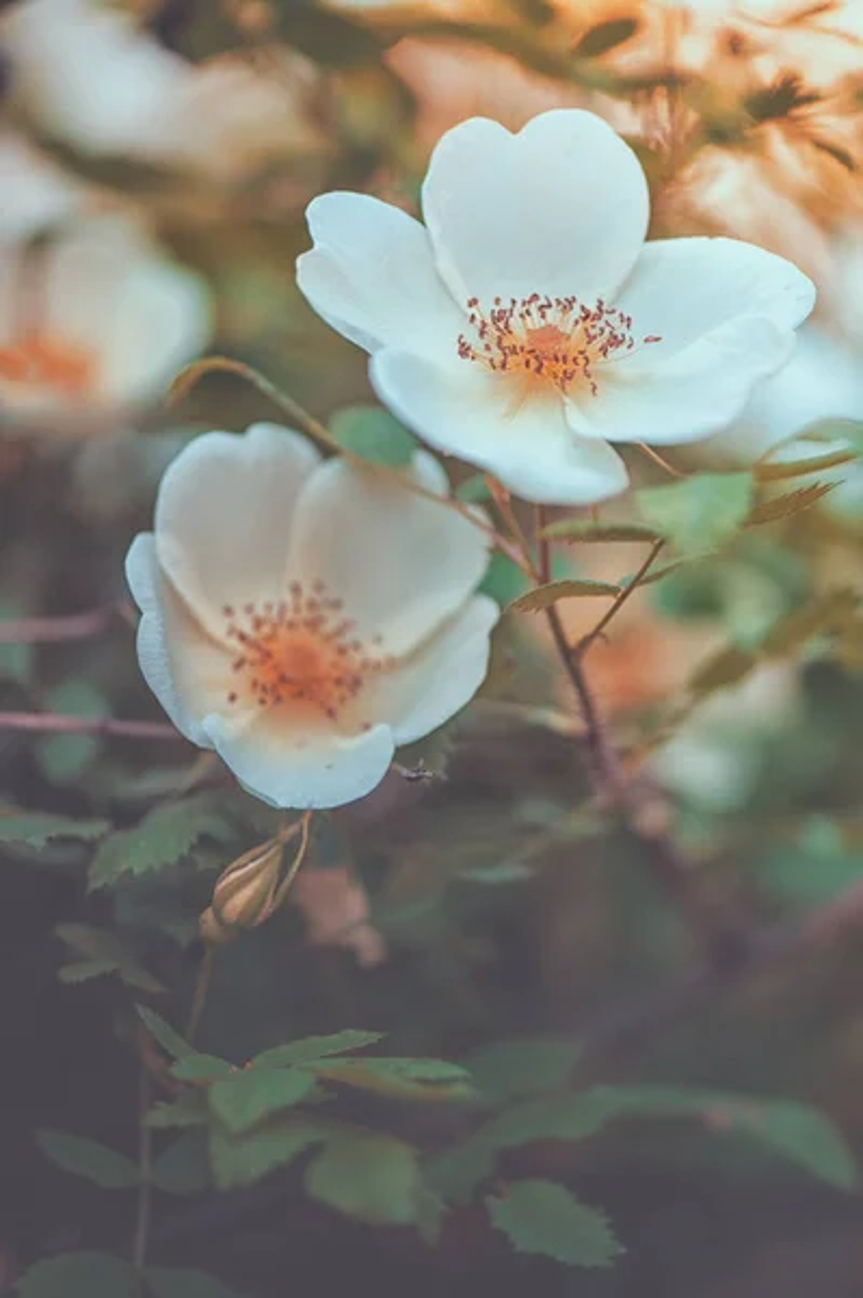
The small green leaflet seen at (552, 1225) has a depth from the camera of 21.8 cm.
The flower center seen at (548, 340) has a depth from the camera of 22.1 cm.
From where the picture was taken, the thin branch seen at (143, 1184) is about 21.9 cm away.
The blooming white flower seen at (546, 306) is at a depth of 22.4 cm.
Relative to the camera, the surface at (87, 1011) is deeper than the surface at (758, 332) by 3.1 cm.
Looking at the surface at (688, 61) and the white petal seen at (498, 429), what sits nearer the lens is the white petal seen at (498, 429).
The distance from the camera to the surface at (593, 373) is 21.9 cm.
